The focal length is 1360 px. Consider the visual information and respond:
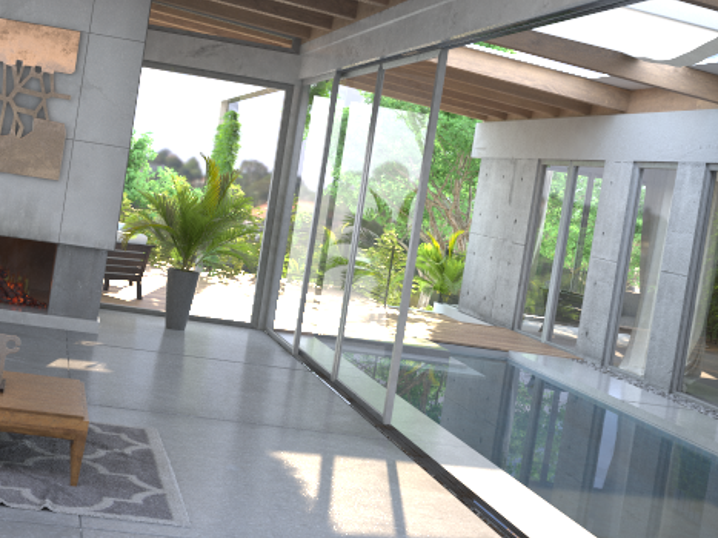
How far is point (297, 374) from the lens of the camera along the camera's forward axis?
38.6ft

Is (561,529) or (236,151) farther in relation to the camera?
(236,151)

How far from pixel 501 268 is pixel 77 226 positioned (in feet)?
30.7

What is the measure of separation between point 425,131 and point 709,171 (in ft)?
18.6

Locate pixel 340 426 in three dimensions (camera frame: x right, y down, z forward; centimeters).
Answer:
(-13, 109, 951)

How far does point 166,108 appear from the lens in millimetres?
14411

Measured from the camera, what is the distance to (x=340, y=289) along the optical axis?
38.9 ft

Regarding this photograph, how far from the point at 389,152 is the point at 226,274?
3114 mm

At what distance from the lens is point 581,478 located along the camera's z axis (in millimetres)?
9336

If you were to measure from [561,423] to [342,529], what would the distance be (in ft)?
17.9

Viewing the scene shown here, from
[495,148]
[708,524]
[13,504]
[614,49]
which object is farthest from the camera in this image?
[495,148]

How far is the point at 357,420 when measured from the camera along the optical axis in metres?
9.88

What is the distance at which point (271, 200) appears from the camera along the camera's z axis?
14709 millimetres

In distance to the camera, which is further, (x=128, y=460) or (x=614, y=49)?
(x=614, y=49)

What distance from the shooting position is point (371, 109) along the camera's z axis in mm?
11639

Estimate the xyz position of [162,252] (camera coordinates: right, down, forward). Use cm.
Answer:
(-192, -16, 1321)

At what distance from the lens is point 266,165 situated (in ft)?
48.2

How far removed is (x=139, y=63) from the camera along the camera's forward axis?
12201 mm

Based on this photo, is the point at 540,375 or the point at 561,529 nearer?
the point at 561,529

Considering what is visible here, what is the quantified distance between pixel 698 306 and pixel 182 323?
539 cm

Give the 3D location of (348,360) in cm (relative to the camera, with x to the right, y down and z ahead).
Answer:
(-9, 75, 1121)

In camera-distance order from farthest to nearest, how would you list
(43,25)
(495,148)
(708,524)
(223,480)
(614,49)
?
(495,148) → (614,49) → (43,25) → (708,524) → (223,480)

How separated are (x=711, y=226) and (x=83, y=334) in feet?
21.7
